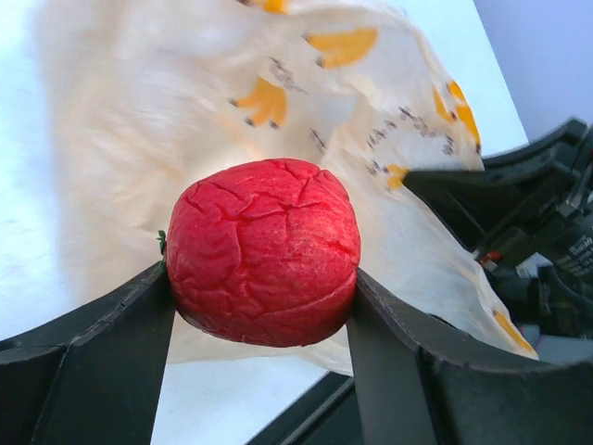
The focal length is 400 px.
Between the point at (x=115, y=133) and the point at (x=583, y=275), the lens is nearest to the point at (x=583, y=275).
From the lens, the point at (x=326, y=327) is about 12 centimetres away.
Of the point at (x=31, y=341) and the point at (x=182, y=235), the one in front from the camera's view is the point at (x=31, y=341).
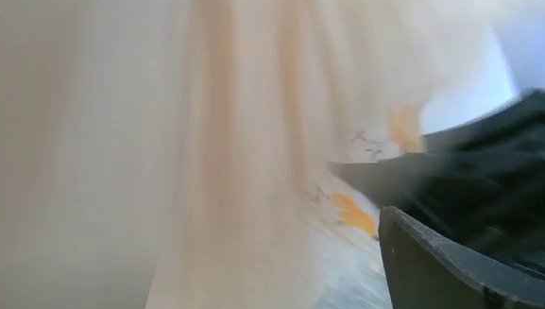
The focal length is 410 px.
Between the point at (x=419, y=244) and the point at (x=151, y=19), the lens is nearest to the point at (x=419, y=244).
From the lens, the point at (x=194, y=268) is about 28 centimetres away.
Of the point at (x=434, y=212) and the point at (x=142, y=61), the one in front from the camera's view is the point at (x=434, y=212).
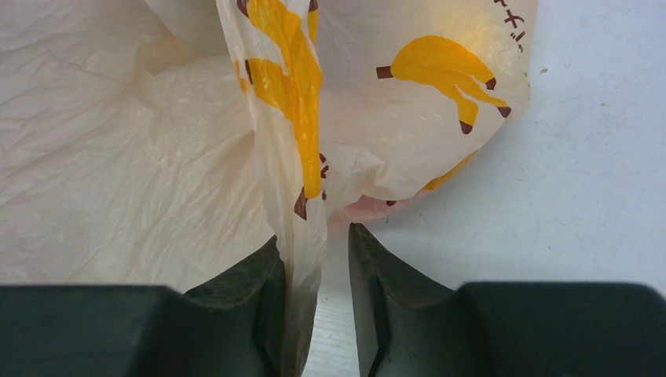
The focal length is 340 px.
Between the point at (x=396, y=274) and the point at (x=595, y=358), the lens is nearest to the point at (x=595, y=358).
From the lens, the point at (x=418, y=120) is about 20 centimetres away.
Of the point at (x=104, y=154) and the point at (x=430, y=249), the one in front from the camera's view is the point at (x=430, y=249).
